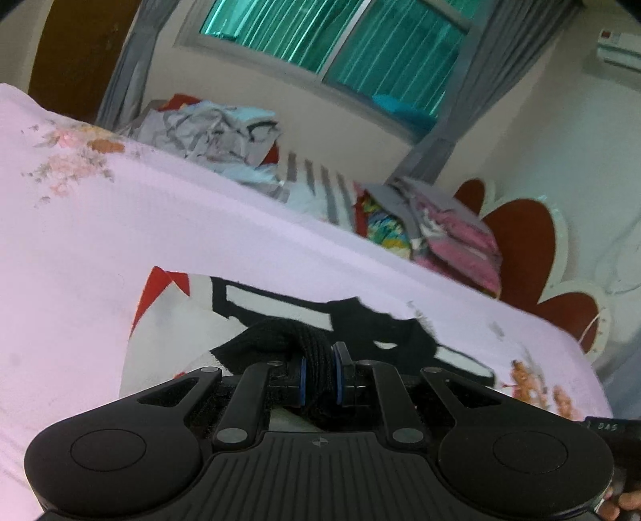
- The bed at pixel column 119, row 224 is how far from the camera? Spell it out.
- Twenty-five centimetres
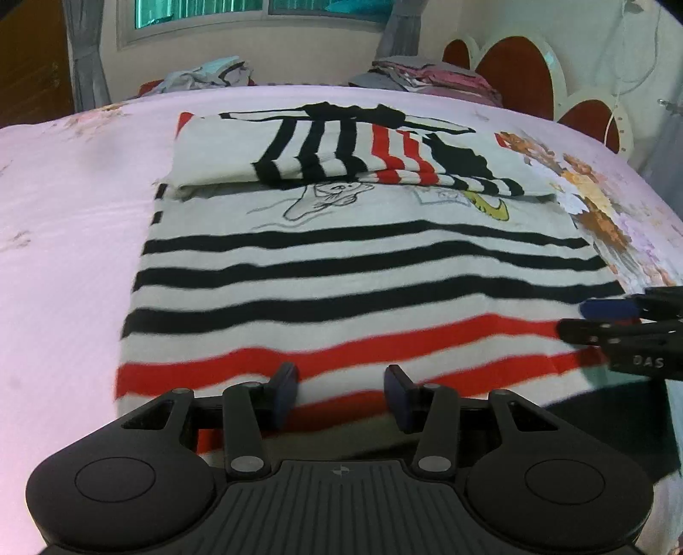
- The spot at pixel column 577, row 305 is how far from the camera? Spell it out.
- Twenty-two centimetres
